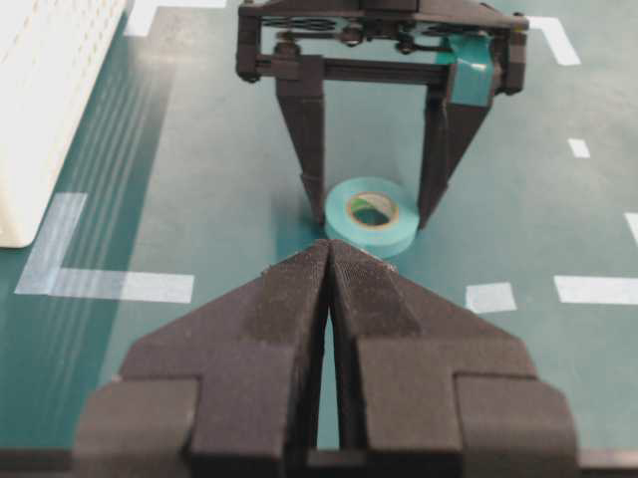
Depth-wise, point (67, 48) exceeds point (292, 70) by seven centimetres.
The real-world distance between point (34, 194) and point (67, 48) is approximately nine centimetres.
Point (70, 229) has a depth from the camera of thirty-five centimetres.
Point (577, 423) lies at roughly twenty-nine centimetres from the camera.
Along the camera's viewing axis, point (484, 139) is forty-three centimetres out.
